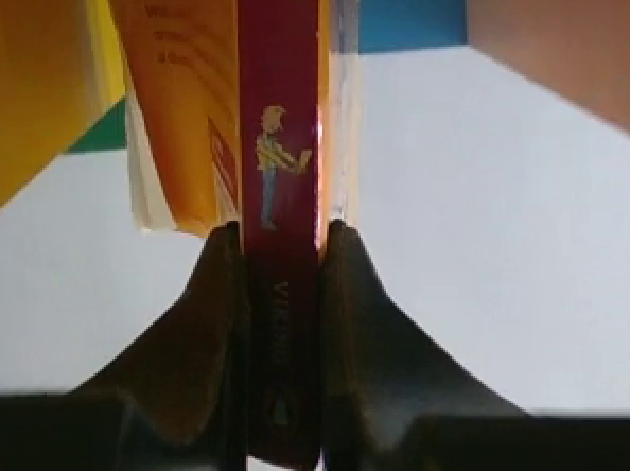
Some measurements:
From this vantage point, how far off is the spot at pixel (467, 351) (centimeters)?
about 76.7 centimeters
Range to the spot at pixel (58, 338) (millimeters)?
about 742 millimeters
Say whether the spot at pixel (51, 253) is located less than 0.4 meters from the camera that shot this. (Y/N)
N
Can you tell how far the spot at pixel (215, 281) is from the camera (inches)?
about 4.5 inches
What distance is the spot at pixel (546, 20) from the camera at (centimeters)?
about 21.6 centimeters
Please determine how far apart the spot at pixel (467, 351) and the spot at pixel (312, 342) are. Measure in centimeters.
about 66.8 centimeters
